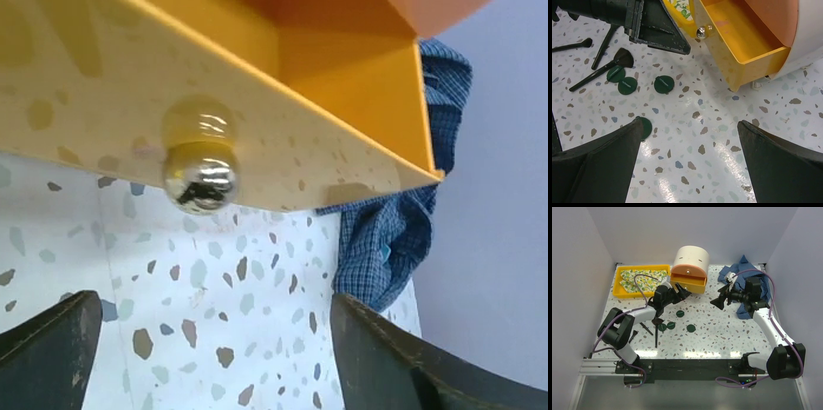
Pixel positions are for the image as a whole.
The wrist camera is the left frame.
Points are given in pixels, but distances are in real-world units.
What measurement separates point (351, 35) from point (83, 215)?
172 mm

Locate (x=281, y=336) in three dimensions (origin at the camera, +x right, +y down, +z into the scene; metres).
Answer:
(0.006, 0.113, 0.390)

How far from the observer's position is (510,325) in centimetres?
66.7

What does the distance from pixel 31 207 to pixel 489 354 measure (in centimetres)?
67.0

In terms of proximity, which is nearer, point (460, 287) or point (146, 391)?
point (146, 391)

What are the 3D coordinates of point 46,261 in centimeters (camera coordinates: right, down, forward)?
(-11.8, 2.9, 22.9)

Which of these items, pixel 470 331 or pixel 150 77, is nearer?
pixel 150 77

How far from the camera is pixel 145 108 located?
10.6 cm

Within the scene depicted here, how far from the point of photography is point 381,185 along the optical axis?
0.194 meters

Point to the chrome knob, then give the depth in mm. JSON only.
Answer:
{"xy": [200, 171], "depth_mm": 128}

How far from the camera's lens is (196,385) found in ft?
0.986

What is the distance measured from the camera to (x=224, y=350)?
0.329 m

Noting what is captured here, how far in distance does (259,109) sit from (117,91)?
0.109 feet

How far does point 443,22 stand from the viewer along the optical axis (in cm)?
20.1

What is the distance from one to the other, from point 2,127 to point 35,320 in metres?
0.048

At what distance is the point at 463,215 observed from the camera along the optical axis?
2.278ft

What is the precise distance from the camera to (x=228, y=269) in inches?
13.67

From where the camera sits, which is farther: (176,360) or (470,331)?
(470,331)
